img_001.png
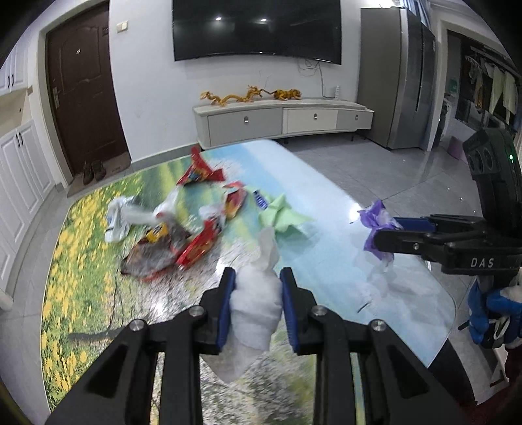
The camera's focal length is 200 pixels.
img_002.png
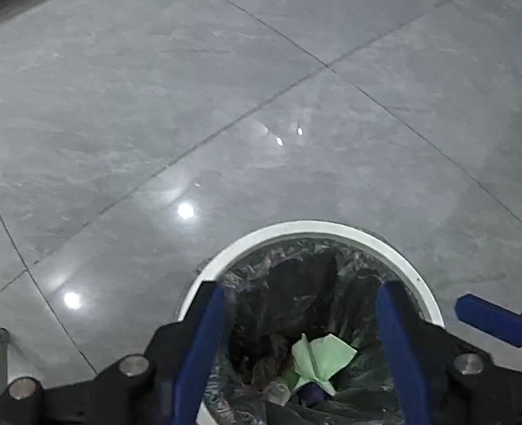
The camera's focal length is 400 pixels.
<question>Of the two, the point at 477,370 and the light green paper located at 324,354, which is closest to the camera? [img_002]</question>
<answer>Between the point at 477,370 and the light green paper located at 324,354, the one closer to the camera is the point at 477,370.</answer>
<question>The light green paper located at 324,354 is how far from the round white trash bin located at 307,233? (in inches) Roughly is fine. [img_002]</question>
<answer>Between the round white trash bin located at 307,233 and the light green paper located at 324,354, the distance is 5 inches.</answer>
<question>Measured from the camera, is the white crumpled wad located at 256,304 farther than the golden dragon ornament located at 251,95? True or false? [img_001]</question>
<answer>false</answer>
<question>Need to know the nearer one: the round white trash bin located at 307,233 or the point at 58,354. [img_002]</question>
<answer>Looking at the round white trash bin located at 307,233 and the point at 58,354, the camera sits closer to the round white trash bin located at 307,233.</answer>
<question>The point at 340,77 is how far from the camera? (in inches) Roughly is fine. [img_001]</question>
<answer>The picture puts the point at 340,77 at a depth of 63 inches.</answer>
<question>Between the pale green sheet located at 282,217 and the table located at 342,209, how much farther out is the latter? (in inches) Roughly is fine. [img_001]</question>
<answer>From the camera, the table located at 342,209 is more distant than the pale green sheet located at 282,217 by 2 inches.</answer>
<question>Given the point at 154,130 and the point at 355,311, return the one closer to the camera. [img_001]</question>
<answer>Of the two, the point at 154,130 and the point at 355,311, the one nearest the camera is the point at 355,311.</answer>
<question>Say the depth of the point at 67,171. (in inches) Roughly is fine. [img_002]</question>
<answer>The camera sees the point at 67,171 at a depth of 27 inches.</answer>
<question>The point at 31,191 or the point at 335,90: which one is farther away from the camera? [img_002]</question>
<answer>Between the point at 31,191 and the point at 335,90, the object deeper in the scene is the point at 335,90.</answer>
